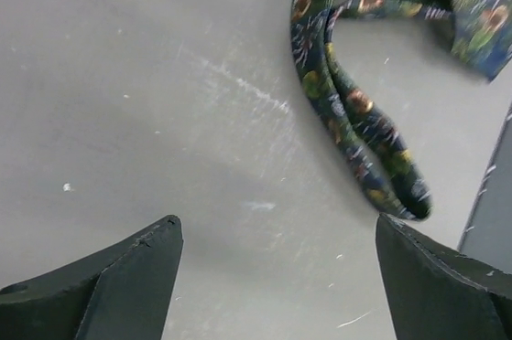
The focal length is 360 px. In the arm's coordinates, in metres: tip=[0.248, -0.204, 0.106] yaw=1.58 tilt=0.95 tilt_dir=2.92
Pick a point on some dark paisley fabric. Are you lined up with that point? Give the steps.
Dark paisley fabric: pixel (491, 4)
Going straight down, the gripper lands at: (235, 212)
Offset right in the image: about 0.182 m
Offset up in the image: about 0.152 m
Image right, in the arm's axes = (cos(yaw), sin(yaw)) = (cos(1.58), sin(1.58)) = (-0.009, 1.000)
Image up, in the arm's axes = (-sin(yaw), cos(yaw)) = (-1.000, -0.009)
Move = offset right * image right + offset up * image up = 0.182 * (-0.009, 1.000) + 0.152 * (-1.000, -0.009) = (-0.154, 0.181) m
Target = tip + move = (0.248, -0.204) + (-0.154, 0.181) = (0.094, -0.023) m
Distance to move = sqrt((-0.154)^2 + 0.181^2) = 0.238 m
Lined up (within 0.02 m)? 0.238 >= 0.02, so no
